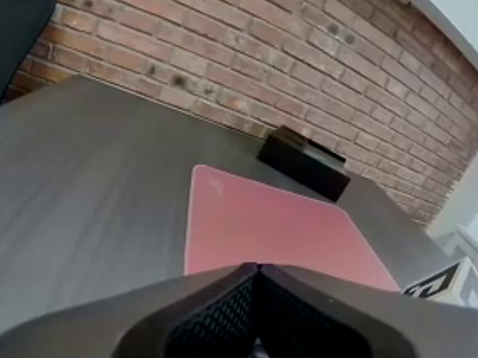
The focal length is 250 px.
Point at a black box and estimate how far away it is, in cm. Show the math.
Location: (289, 152)
Edge pixels: (265, 138), (346, 184)
Span in pixels = sqrt((346 - 265)^2 + (184 - 138)^2) = 93 px
Physical span: about 24.5 cm
Depth = focal length * physical span / span in pixels = 250 * 24.5 / 93 = 65.9 cm
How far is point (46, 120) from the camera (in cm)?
39.2
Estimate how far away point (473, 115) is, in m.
1.026
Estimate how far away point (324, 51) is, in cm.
78.5
